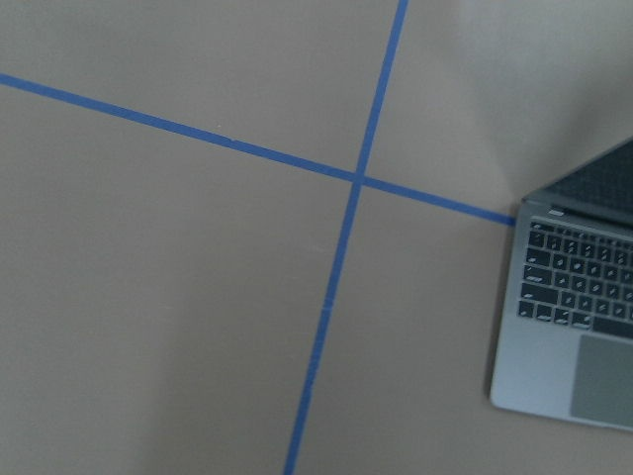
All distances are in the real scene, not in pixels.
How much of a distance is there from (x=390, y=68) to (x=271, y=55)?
4.81 inches

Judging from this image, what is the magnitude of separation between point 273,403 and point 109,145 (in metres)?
0.297

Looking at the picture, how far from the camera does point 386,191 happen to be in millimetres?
464

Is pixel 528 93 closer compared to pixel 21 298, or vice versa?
pixel 21 298

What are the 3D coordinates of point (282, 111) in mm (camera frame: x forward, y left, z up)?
(463, 34, 129)

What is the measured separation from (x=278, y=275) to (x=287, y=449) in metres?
0.167

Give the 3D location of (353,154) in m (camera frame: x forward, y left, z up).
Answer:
(0.464, -0.037, 0.086)

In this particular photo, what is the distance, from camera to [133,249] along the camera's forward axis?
0.444 m

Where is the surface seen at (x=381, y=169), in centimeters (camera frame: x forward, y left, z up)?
(46.5, -6.6, 7.1)

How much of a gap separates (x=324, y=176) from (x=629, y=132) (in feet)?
1.078

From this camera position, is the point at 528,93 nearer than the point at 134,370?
No

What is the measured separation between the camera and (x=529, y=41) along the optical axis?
1.589 feet

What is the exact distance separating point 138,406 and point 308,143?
11.86 inches

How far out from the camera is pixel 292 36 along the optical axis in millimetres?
469

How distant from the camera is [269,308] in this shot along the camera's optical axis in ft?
1.471

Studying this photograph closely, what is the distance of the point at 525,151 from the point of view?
47.5 cm

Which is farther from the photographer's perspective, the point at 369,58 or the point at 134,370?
the point at 369,58

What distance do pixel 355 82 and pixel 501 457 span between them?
1.319 feet

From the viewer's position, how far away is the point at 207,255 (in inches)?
17.63

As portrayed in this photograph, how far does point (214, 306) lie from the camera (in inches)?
17.52

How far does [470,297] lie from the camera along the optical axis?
0.461 meters
